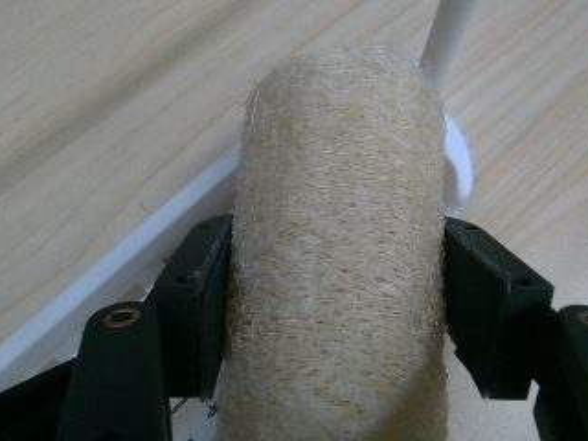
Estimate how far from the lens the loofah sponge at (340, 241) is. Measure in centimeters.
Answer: 6 centimetres.
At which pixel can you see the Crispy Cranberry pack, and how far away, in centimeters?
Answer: The camera can't see the Crispy Cranberry pack from here.
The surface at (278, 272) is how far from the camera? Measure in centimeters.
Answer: 6 centimetres.
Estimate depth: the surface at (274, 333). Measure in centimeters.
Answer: 6 centimetres.
